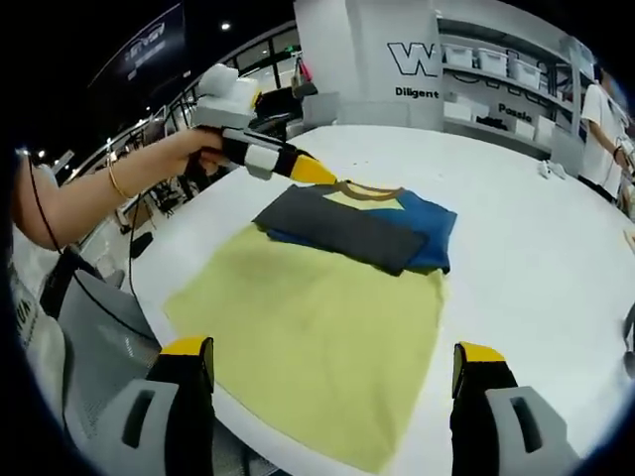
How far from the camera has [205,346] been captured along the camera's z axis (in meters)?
0.09

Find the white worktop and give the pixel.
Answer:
(536, 248)

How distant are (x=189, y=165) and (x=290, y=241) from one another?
19.3 cm

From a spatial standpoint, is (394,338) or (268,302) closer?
(394,338)

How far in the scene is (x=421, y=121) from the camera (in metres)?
2.04

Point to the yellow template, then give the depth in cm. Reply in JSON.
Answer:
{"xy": [309, 336], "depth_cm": 21.2}

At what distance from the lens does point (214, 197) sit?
1.804 ft

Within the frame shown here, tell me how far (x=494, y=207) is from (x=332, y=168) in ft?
1.37

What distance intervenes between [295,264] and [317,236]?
0.06m

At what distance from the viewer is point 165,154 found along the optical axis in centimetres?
16.6

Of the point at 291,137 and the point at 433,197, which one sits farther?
the point at 291,137

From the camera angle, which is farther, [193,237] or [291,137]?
[291,137]

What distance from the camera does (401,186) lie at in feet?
1.33

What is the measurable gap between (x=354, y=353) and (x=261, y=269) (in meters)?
0.18

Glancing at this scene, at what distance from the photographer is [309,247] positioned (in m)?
0.32

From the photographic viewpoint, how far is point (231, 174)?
0.69 metres

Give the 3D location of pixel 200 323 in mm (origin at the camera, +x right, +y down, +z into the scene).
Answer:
(-177, 105, 239)

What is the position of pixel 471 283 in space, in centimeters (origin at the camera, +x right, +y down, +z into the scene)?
(18.6, 4.6, 22.4)

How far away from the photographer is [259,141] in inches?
7.87

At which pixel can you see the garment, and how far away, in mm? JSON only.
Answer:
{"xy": [362, 227], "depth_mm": 327}
